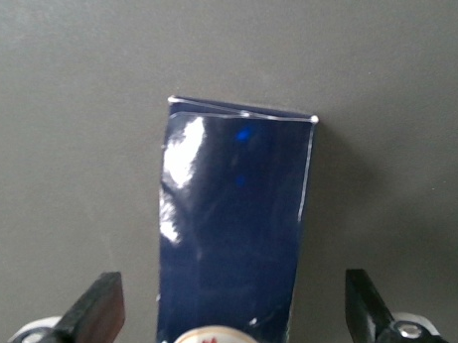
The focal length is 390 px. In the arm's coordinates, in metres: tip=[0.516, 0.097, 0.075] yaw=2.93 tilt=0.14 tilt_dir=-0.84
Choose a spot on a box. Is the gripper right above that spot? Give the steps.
Box: pixel (230, 242)
Spot straight below the gripper: (230, 271)
Error right in the picture ≈ 0.005 m
Error up in the picture ≈ 0.023 m
Picture right, in the arm's axes = (cos(yaw), sin(yaw)) = (cos(2.93), sin(2.93)) = (-0.978, 0.210)
Picture up, in the arm's axes = (-sin(yaw), cos(yaw)) = (-0.210, -0.978)
Move = error right · picture right + error up · picture up = 0.005 · (-0.978, 0.210) + 0.023 · (-0.210, -0.978) = (-0.010, -0.021) m
New position = tip + move = (0.516, 0.097) + (-0.010, -0.021) = (0.506, 0.076) m
Length of the move = √((-0.010)² + (-0.021)²) = 0.023 m
Lined up (within 0.02 m)? 0.023 ≥ 0.02, so no
